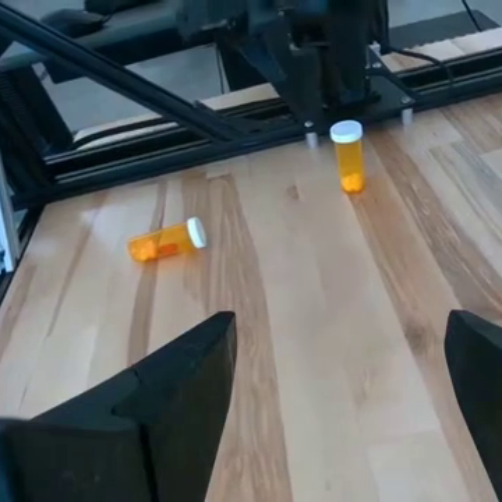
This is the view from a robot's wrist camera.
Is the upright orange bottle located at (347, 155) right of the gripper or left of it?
Right, no doubt.
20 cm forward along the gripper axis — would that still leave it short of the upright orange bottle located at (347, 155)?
Yes.
